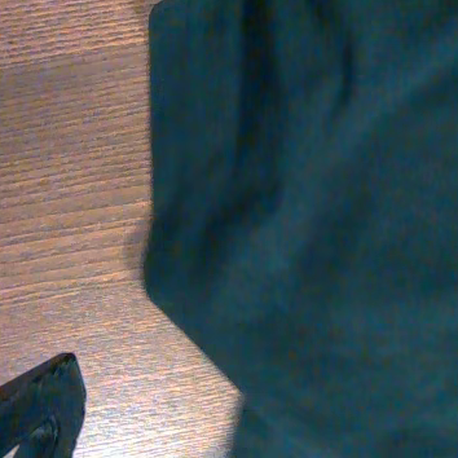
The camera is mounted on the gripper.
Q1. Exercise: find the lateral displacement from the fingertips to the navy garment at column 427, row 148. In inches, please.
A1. Should be 2.5 in right.

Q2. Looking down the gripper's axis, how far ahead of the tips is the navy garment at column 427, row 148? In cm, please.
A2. 11.9 cm from the fingertips.

